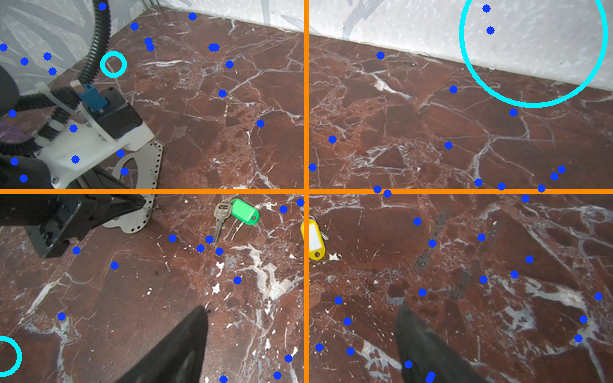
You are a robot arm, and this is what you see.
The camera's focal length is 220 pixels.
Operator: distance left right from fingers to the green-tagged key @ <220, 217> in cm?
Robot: Left 10.2cm
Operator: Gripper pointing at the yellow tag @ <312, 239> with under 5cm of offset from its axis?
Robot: No
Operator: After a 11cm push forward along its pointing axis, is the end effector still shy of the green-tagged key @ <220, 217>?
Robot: Yes
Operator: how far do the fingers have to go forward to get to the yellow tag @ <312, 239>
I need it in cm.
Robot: 15.1cm
